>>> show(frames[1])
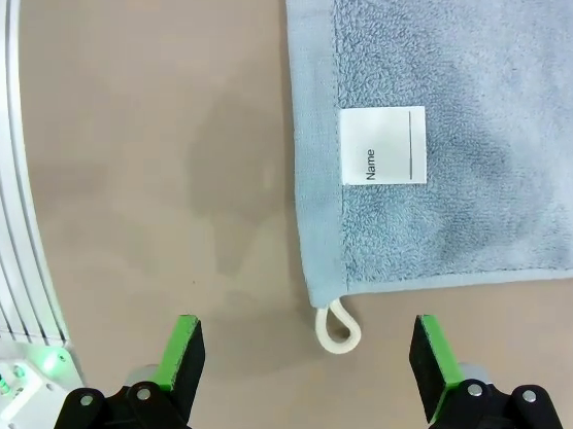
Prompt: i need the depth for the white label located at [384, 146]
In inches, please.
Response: 5.8

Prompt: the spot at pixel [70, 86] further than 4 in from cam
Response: yes

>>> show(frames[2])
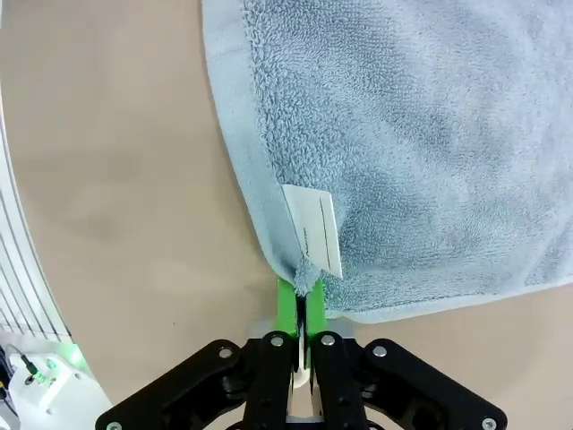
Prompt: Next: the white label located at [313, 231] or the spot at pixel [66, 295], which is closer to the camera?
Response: white label located at [313, 231]

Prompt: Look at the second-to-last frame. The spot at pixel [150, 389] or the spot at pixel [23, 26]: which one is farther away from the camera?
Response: spot at pixel [23, 26]

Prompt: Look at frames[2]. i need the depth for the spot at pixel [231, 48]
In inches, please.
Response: 4.5

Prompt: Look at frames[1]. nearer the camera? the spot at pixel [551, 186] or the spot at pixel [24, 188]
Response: spot at pixel [551, 186]

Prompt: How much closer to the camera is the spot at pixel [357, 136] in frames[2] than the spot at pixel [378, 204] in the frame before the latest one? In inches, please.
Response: 1.1

